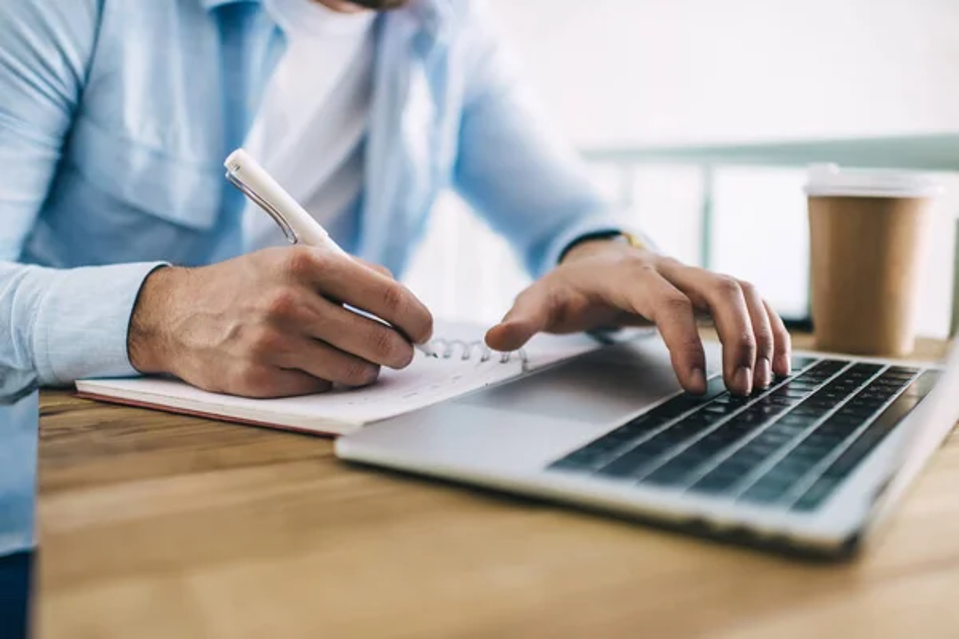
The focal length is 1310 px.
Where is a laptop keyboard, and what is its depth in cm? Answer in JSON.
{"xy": [761, 435], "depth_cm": 55.9}
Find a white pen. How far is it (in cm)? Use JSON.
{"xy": [285, 211], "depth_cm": 66.8}
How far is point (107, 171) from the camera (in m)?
0.88
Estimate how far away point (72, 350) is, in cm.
68.3
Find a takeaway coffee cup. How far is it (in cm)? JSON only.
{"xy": [867, 257], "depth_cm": 83.4}
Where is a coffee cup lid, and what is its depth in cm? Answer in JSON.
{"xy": [868, 182], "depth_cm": 82.4}
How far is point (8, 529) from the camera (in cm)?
77.3
